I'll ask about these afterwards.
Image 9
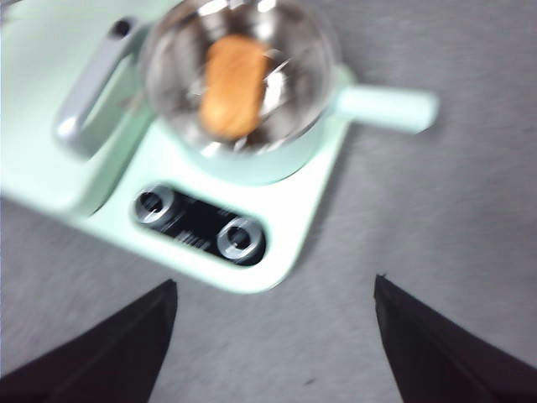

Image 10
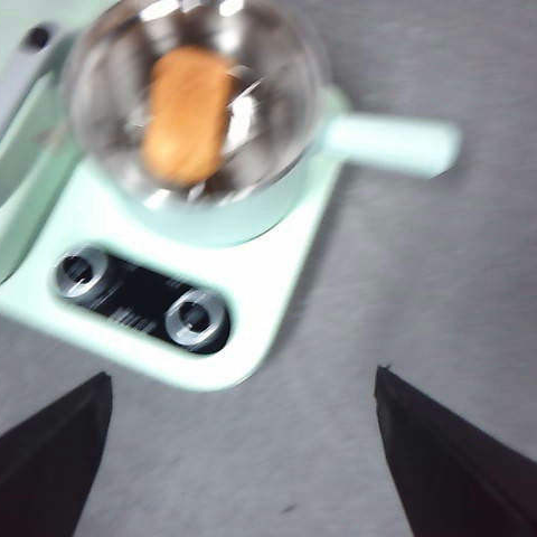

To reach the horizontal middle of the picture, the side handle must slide right.
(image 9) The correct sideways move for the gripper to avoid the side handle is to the right.
